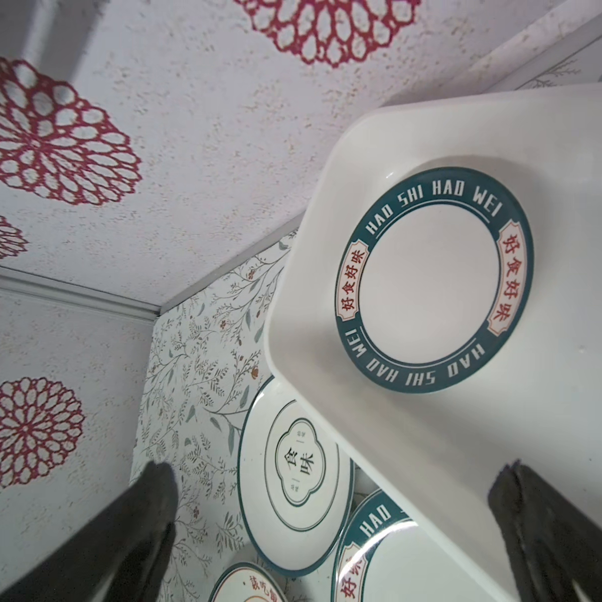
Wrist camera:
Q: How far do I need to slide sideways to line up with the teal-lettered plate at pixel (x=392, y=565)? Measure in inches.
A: Close to 1.5 in right.
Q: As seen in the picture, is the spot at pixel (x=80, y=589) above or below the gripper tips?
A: The spot at pixel (x=80, y=589) appears below the gripper tips in the picture.
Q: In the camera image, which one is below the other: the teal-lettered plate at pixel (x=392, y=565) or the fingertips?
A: In the camera image, the teal-lettered plate at pixel (x=392, y=565) is below the fingertips.
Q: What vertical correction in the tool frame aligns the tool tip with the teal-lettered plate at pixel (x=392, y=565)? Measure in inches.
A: Target offset 8.4 in down.
